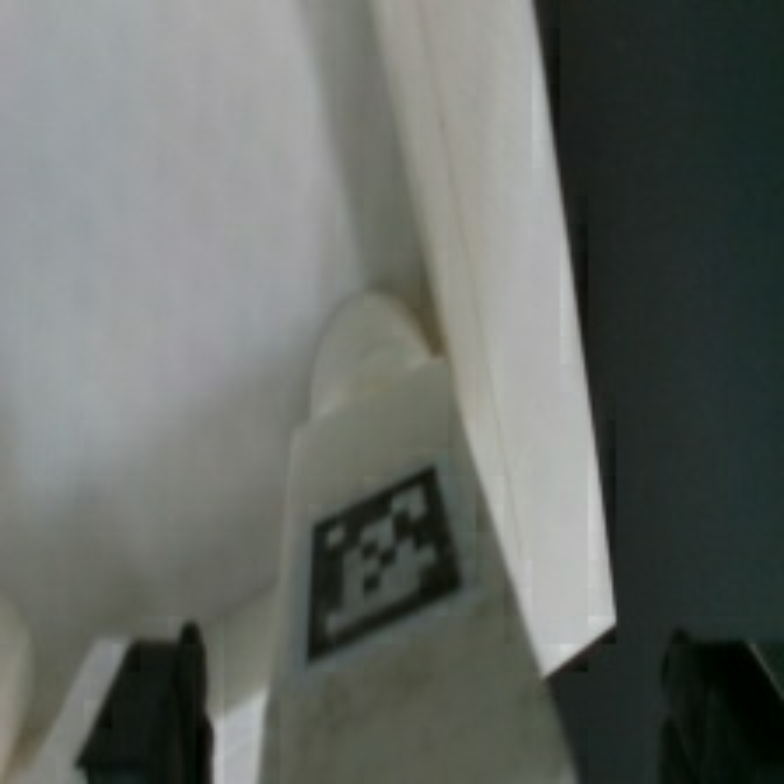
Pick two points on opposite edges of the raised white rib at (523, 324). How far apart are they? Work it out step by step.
True size ≈ 2.9 cm
Edge pixels: (446, 340), (577, 313)
Apparent size = √((577 − 446)² + (340 − 313)²) = 134 px
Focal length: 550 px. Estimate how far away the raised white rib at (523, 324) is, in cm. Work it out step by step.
Distance from the camera = focal length × true size ÷ apparent size = 550 × 2.9 ÷ 134 = 11.9 cm
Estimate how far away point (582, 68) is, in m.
0.138
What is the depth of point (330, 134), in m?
0.131
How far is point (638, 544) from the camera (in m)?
0.168
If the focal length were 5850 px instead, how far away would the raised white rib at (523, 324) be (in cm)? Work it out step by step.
Distance from the camera = focal length × true size ÷ apparent size = 5850 × 2.9 ÷ 134 = 126.6 cm
